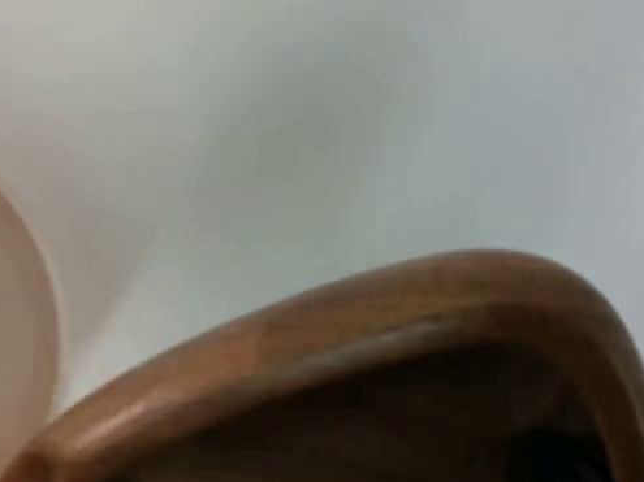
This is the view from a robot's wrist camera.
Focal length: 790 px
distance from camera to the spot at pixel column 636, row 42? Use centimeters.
The camera sees the spot at pixel column 636, row 42 at a depth of 42.7 cm.
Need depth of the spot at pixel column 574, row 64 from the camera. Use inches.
Along the camera's viewing axis, the spot at pixel column 574, row 64 is 16.5 in out.
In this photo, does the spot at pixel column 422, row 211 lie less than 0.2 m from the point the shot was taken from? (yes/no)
no
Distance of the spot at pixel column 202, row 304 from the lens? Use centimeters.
The spot at pixel column 202, row 304 sits 36.5 cm from the camera.
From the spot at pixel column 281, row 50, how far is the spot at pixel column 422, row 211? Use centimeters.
Straight-line distance, the spot at pixel column 281, row 50 to the spot at pixel column 422, row 211: 10.5 cm.
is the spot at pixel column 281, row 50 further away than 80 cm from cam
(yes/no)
no
